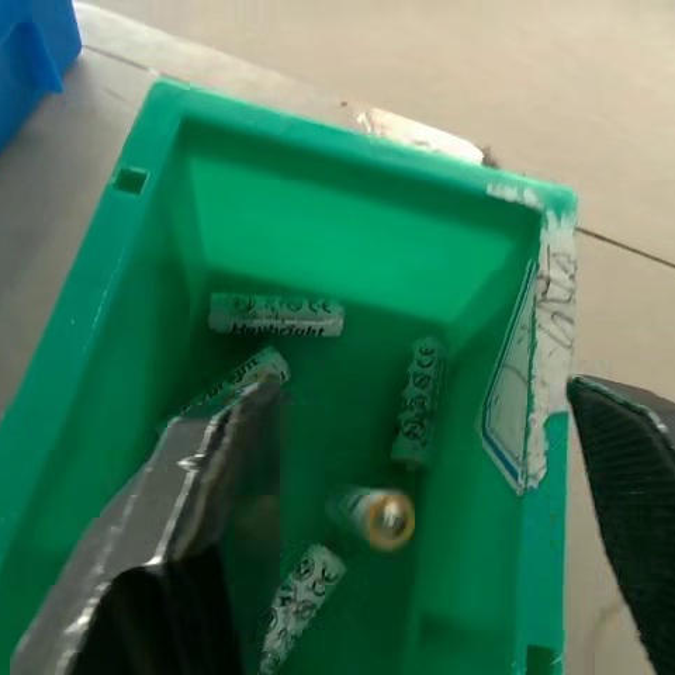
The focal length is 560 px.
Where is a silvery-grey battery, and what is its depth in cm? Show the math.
Pixel: (239, 315)
Opposite edges: (210, 312), (343, 320)
Apparent size = √((343 - 210)² + (320 - 312)²) = 133 px
Actual size ≈ 4.6 cm
Distance = focal length · actual size / apparent size = 560 · 4.6 / 133 = 19.4 cm
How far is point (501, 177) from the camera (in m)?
0.148
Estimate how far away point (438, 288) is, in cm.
18.9
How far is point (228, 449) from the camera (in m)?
0.071
